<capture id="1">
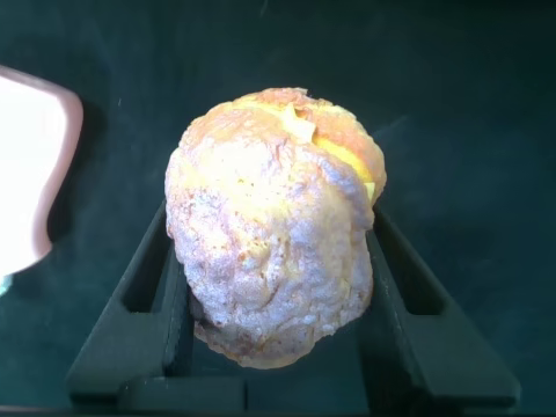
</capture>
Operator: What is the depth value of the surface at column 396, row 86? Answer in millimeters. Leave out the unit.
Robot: 173
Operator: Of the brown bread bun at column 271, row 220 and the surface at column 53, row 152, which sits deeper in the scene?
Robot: surface at column 53, row 152
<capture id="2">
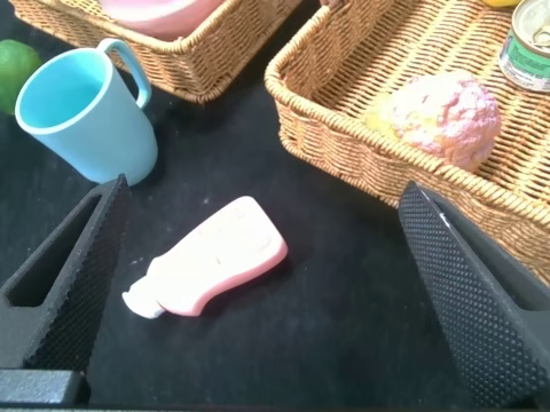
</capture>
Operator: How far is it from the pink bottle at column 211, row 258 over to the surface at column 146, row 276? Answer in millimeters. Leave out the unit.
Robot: 50
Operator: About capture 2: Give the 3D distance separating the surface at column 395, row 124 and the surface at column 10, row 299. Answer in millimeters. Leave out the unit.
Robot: 221
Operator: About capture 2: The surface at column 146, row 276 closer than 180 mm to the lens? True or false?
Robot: false
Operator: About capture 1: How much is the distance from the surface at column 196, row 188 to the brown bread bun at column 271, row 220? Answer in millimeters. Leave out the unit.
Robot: 19
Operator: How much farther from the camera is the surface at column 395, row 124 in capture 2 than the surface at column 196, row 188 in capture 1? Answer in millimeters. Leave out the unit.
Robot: 154
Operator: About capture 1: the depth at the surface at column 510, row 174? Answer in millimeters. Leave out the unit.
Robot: 189
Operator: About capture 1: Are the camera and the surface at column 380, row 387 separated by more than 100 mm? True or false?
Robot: false
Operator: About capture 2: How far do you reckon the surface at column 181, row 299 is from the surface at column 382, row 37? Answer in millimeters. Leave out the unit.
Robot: 280
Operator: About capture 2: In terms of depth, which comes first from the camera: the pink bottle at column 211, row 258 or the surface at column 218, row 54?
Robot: pink bottle at column 211, row 258
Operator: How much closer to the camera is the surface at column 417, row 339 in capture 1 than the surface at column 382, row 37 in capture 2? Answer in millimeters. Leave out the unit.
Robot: 266
